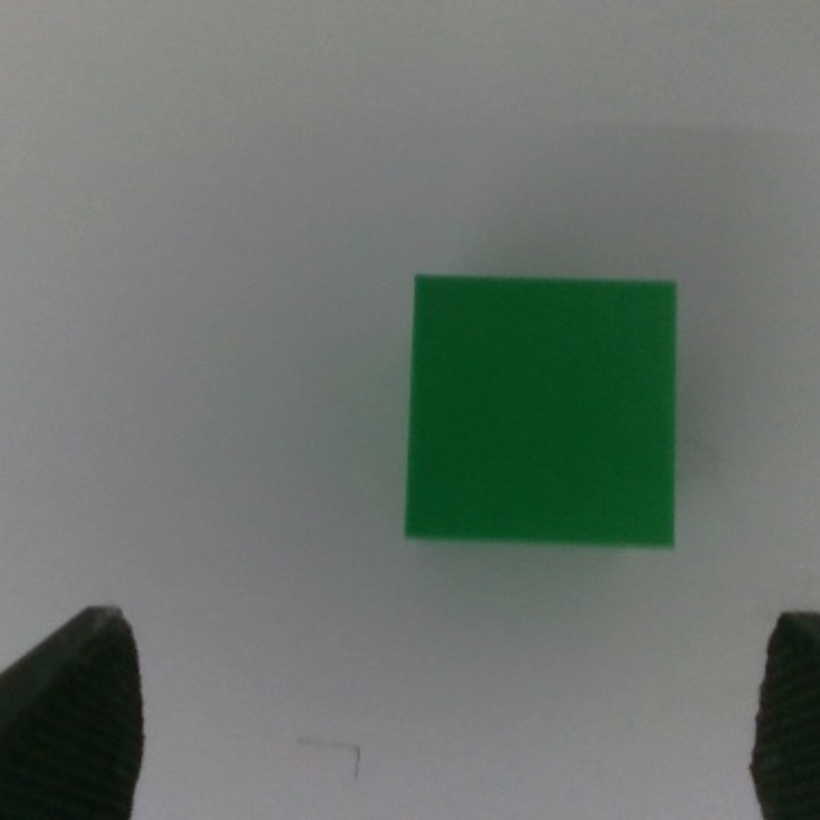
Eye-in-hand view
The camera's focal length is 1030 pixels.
the green cube width, estimated	5cm
